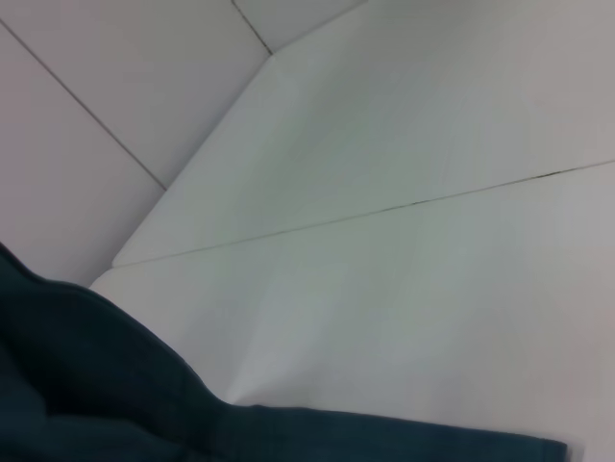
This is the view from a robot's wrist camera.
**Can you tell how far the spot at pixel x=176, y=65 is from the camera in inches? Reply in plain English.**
42.3 inches.

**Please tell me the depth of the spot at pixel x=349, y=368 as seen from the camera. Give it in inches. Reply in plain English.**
Its depth is about 16.1 inches.

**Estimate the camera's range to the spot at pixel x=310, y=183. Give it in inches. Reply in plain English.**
26.5 inches, roughly.

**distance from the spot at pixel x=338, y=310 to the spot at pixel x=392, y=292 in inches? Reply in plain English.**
Roughly 2.0 inches.

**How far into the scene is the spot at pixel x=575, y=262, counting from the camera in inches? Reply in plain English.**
The spot at pixel x=575, y=262 sits about 14.0 inches away.

